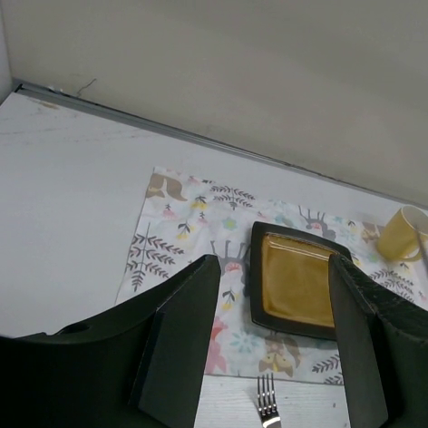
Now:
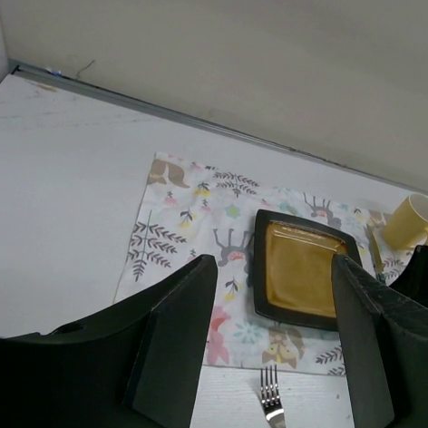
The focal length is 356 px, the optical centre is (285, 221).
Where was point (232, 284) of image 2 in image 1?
[229, 294]
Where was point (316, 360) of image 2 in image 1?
[313, 369]
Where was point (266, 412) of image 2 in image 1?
[262, 420]
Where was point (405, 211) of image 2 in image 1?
[398, 223]
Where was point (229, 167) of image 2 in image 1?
[226, 181]
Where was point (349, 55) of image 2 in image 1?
[341, 73]
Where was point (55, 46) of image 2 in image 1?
[58, 66]
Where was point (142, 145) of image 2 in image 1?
[141, 160]
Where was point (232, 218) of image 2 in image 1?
[229, 230]
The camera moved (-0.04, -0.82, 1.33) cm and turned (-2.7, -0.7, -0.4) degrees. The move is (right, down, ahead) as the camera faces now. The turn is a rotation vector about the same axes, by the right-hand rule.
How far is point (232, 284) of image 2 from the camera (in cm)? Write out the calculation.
Match in image 1: (229, 294)
Lens distortion: small
Corrected for the turn = (229, 294) rotated by (2.7, 0.7, 0.4) degrees = (233, 276)
Parallax in y = 276 - 284 = -8 px, too small to triangulate
Depth by eye ≈ 50.0 cm
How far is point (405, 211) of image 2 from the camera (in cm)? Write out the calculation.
Match in image 1: (398, 223)
Lens distortion: small
Corrected for the turn = (398, 223) rotated by (2.7, 0.7, 0.4) degrees = (403, 207)
Parallax in y = 207 - 211 = -4 px, too small to triangulate
Depth by eye ≈ 66.6 cm
